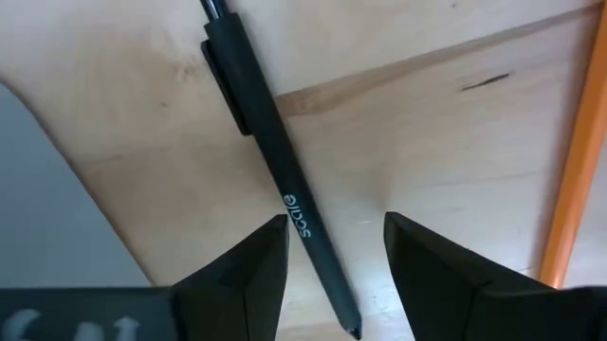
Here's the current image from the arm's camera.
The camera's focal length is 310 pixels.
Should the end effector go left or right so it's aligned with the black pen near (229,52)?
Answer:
left
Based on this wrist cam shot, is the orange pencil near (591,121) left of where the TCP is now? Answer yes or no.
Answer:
no
